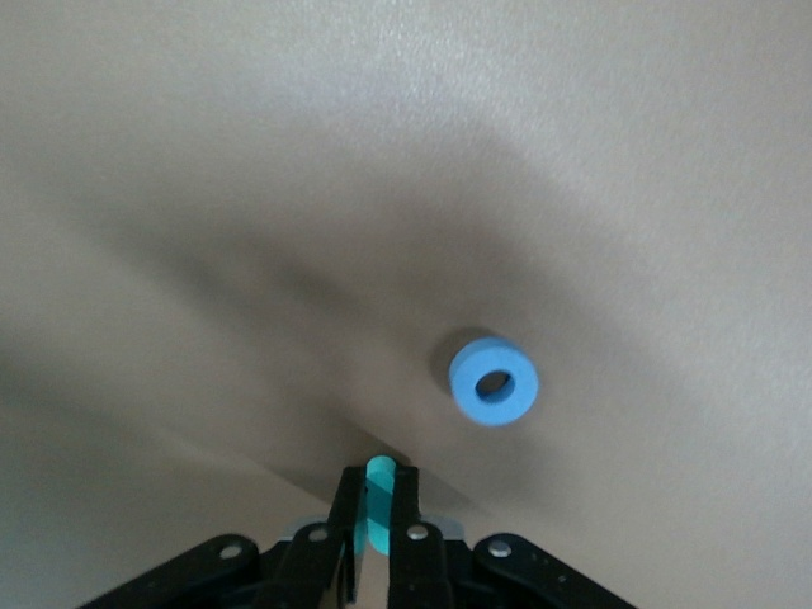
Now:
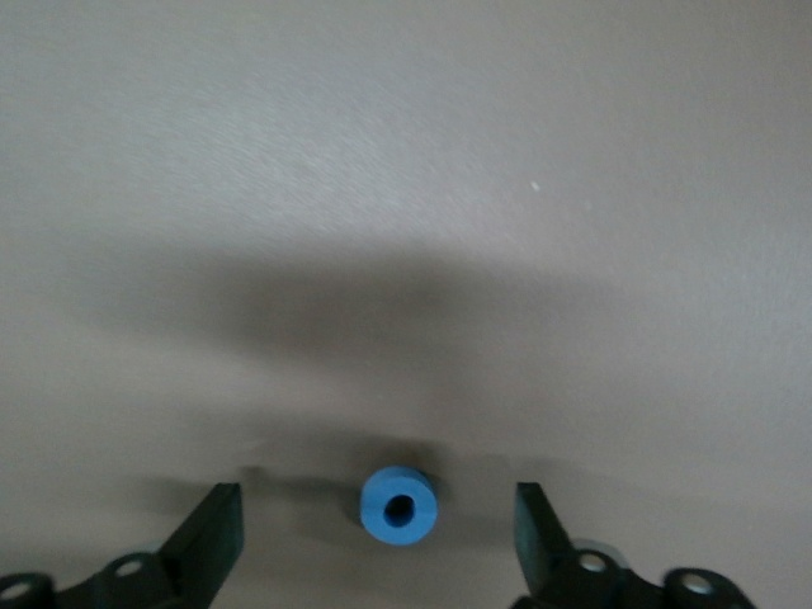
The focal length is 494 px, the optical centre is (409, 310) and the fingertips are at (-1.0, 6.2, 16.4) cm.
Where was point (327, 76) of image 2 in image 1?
out of view
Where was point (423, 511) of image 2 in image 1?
[522, 387]
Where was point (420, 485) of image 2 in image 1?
[519, 357]
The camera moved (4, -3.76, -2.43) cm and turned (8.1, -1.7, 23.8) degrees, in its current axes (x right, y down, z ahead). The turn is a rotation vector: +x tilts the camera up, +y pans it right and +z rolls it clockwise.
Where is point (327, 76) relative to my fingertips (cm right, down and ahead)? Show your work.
Same point in image 1: out of view, so can't triangulate
Estimated depth: about 14.5 cm
Right of the camera = (x - centre x) * depth / focal length = (327 - 409) * 14.5 / 494 = -2.4 cm
Down from the camera = (y - centre y) * depth / focal length = (76 - 310) * 14.5 / 494 = -6.9 cm
Offset = (right, down, depth) - fingertips = (-2.4, -6.9, 14.5) - (-1.0, 6.2, 16.4) = (-1.4, -13.1, -1.9) cm
Would closing now pinch that exact spot? no
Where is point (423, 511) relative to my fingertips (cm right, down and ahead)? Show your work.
Same point in image 1: (522, 387)
Lens distortion: small
Corrected for the turn = (522, 387) rotated by (-8.1, 1.7, -23.8) degrees = (577, 402)
Parallax in x = 577 - 423 = 154 px
Pixels from centre = 577 - 409 = 168 px
Depth = (focal length * move right - pixels from centre * move ahead) / parallax = (494 * 4 - 168 * (-2.43)) / 154 = (1976 - (-408.24)) / 154 = 2384.24 / 154 = 15.5 cm
Right of the camera = (x - centre x) * depth / focal length = (423 - 409) * 15.5 / 494 = 0.4 cm
Down from the camera = (y - centre y) * depth / focal length = (511 - 310) * 15.5 / 494 = 6.3 cm
Offset = (right, down, depth) - fingertips = (0.4, 6.3, 15.5) - (-1.0, 6.2, 16.4) = (1.4, 0.1, -0.9) cm
Would closing now pinch that exact spot? yes
